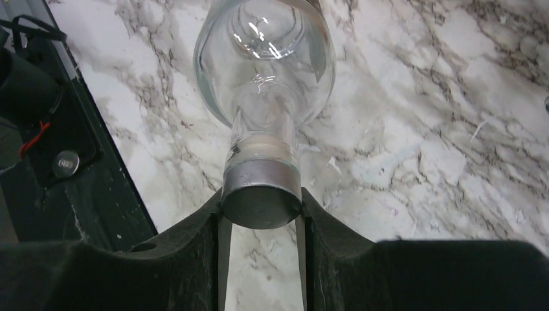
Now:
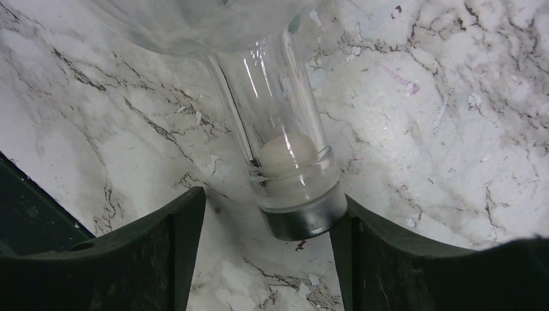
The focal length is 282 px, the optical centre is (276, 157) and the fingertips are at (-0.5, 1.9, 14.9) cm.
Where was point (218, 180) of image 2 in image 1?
[273, 256]
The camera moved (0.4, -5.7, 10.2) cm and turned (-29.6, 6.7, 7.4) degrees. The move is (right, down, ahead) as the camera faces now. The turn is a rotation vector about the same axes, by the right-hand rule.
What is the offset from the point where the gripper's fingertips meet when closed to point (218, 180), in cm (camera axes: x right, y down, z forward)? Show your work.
Match in image 1: (273, 256)
Lens distortion: small
Corrected for the turn = (273, 256) rotated by (29.6, -6.7, -7.4) degrees = (243, 108)
Parallax in y = 108 - 180 = -72 px
Pixels from centre = 108 - 157 = -49 px
Depth = (focal length · move down - pixels from centre · move ahead) / parallax = (282 · (-5.7) - (-49) · 10.2) / (-72) = (-1607.4 - (-499.8)) / (-72) = -1107.6 / (-72) = 15.4 cm
Right of the camera = (x - centre x) · depth / focal length = (218 - 276) · 15.4 / 282 = -3.2 cm
Down from the camera = (y - centre y) · depth / focal length = (180 - 157) · 15.4 / 282 = 1.3 cm
From the fingertips = (right, down, depth) - fingertips = (-3.2, 1.3, 15.4) - (-0.5, 1.9, 14.9) = (-2.7, -0.6, 0.5) cm
Between the fingers? maybe
